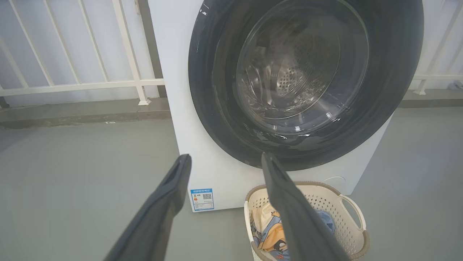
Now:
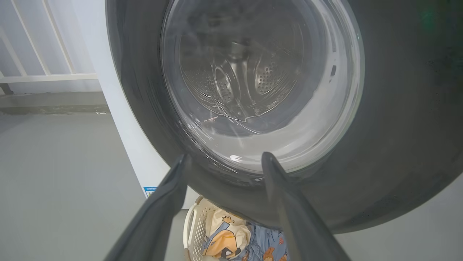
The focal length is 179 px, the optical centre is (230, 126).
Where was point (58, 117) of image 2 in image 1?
[63, 129]
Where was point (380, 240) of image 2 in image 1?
[403, 220]
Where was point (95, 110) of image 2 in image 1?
[105, 119]
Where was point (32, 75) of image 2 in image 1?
[34, 86]
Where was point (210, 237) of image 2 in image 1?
[264, 232]
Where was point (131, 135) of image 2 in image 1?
[187, 140]
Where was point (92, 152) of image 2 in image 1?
[112, 162]
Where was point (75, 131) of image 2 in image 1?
[86, 142]
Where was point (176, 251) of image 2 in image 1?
[227, 250]
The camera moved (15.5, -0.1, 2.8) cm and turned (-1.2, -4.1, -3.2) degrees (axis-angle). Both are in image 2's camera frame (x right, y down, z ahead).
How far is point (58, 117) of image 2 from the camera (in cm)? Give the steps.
Match in image 1: (63, 129)
Lens distortion: too large to triangulate
Estimated depth ≈ 109.8 cm
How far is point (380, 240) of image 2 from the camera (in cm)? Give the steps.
Match in image 1: (403, 220)
Lens distortion: too large to triangulate
Estimated depth ≈ 49.7 cm
